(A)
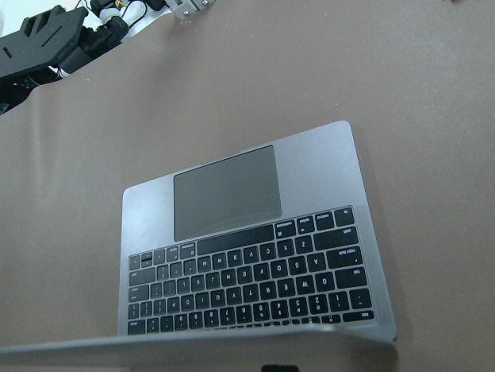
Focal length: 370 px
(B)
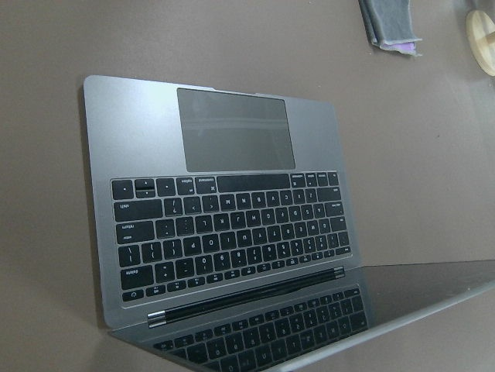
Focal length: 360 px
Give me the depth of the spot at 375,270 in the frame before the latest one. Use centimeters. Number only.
32.0

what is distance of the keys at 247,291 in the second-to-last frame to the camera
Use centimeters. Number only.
36.6

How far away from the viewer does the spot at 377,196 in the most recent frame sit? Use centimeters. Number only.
50.4

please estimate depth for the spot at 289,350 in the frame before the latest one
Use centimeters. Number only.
32.9

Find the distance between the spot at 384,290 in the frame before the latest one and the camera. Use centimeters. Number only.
31.2

